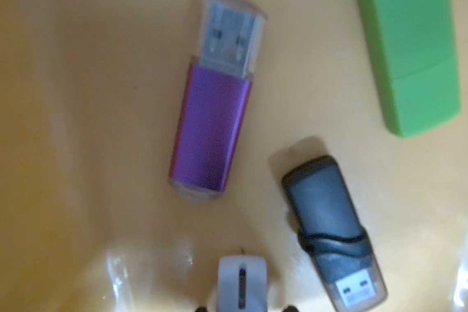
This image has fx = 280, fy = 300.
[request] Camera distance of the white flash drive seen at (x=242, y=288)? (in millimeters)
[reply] 87
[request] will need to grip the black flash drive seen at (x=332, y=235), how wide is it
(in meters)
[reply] 0.02
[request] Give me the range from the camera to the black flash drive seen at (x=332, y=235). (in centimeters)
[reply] 9
